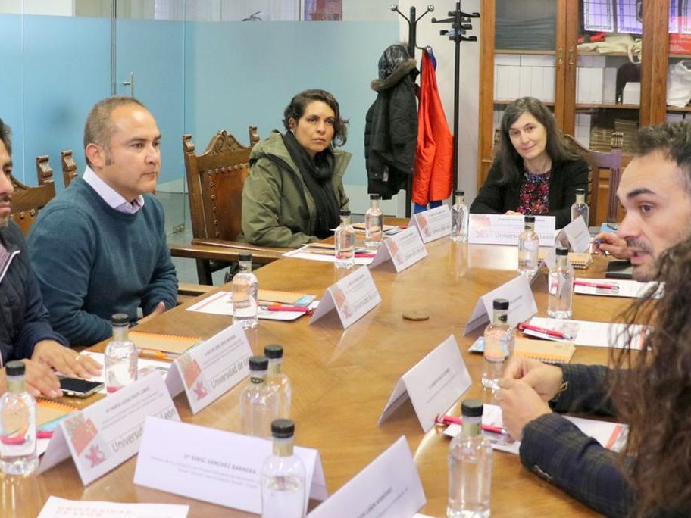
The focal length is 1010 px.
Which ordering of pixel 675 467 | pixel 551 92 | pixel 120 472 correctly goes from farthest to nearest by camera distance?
pixel 551 92
pixel 120 472
pixel 675 467

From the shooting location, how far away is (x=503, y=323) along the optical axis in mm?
2183

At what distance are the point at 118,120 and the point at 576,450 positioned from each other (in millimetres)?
2104

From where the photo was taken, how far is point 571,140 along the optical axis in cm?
477

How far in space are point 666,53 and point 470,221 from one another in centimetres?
311

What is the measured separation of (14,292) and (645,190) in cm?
161

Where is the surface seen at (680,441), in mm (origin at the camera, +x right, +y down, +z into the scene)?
(385, 211, 1145)

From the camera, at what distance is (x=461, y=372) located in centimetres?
211

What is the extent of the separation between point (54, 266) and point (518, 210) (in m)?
2.39

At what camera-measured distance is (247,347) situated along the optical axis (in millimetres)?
2192

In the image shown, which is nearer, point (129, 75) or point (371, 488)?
point (371, 488)

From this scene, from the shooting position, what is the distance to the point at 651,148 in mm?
2307

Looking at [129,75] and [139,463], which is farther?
[129,75]

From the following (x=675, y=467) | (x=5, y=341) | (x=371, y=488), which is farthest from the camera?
(x=5, y=341)

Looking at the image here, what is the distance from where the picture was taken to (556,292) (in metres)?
2.74

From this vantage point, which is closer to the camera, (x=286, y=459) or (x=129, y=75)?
(x=286, y=459)

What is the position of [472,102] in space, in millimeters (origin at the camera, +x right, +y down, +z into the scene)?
(873, -1076, 6887)

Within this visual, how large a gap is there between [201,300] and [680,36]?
4573mm

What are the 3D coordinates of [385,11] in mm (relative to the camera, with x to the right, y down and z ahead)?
(296, -1836, 7454)

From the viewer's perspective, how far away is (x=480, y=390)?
211cm

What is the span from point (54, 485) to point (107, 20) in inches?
225

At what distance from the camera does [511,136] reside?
4.64 m

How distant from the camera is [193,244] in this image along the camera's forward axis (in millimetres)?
4196
